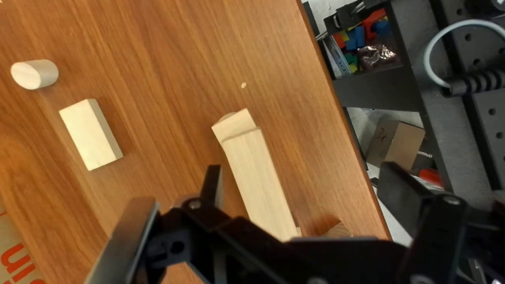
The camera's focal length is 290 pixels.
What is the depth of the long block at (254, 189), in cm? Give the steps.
True size ~ 2.9 cm
Edge pixels: (241, 195), (279, 181)
Size in the image = sqrt((279 - 241)**2 + (195 - 181)**2) = 40 px
Depth = focal length * true size / size in the image = 290 * 2.9 / 40 = 21.0 cm
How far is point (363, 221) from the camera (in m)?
0.29
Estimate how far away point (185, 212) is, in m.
0.11
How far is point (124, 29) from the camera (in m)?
0.26
